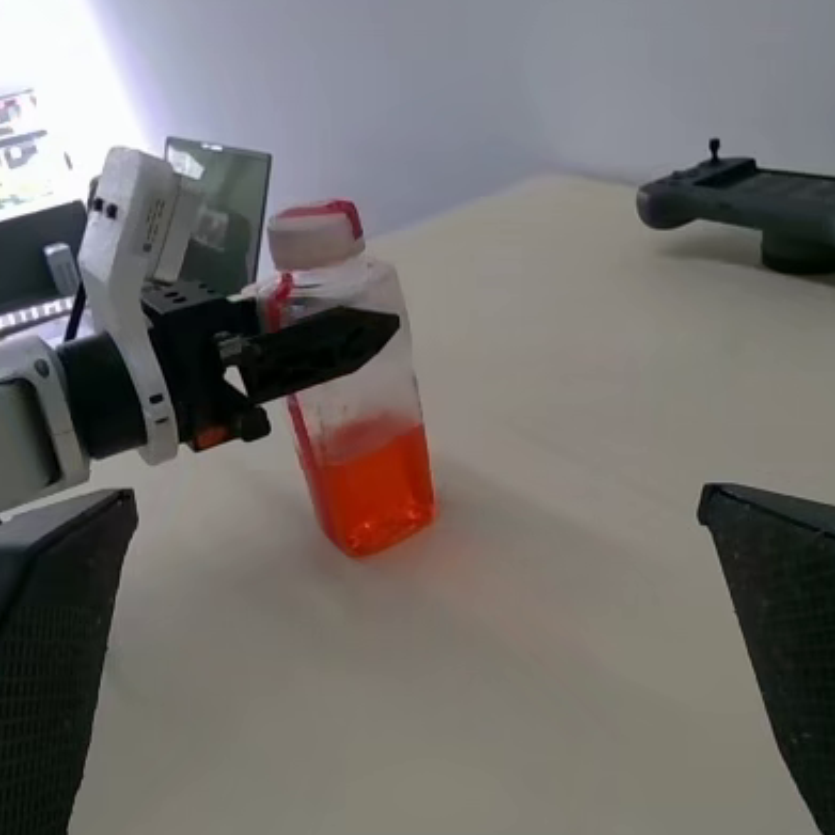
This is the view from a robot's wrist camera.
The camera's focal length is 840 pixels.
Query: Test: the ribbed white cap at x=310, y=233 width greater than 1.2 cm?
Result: Yep.
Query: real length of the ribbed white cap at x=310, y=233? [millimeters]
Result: Around 39 mm long.
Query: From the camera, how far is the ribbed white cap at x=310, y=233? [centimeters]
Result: Close to 34.2 cm.
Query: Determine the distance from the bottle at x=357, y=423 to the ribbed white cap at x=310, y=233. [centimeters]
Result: It's about 8.6 cm.
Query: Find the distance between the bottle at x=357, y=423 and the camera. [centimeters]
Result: It's 37.4 cm away.
